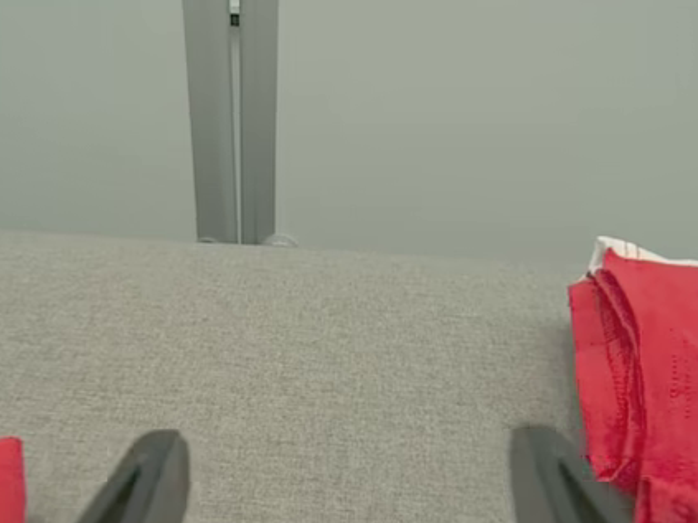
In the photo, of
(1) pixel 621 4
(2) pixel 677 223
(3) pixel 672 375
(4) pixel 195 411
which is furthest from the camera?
(2) pixel 677 223

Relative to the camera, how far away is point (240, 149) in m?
0.740

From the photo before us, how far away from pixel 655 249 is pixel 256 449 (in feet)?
1.863

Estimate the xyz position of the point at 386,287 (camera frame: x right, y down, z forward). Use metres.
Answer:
(0.018, 0.014, 0.415)

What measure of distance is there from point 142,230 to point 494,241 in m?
0.324

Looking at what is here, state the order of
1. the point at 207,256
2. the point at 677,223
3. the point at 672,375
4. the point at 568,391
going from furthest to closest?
the point at 677,223 > the point at 207,256 > the point at 568,391 > the point at 672,375

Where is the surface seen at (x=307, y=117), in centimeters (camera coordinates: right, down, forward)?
(-3.7, -12.1, 72.5)

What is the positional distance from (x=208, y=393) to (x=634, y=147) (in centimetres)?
52.3

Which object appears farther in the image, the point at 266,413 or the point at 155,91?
the point at 155,91

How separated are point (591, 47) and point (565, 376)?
16.46 inches

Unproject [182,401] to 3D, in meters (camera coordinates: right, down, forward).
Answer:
(-0.063, 0.053, 0.302)

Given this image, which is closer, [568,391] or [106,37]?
[568,391]

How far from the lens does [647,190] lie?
28.79 inches

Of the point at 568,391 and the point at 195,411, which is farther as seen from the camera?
the point at 568,391

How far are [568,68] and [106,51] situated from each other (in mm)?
379

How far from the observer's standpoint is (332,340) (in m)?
0.354

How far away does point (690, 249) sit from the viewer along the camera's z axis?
2.460 ft

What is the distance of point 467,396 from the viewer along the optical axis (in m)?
0.322

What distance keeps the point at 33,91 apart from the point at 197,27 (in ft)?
0.507

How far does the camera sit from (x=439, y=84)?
2.318 feet

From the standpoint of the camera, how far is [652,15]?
67.4 cm

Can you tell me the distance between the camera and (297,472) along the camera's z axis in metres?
0.270

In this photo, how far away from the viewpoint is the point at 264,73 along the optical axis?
2.336ft
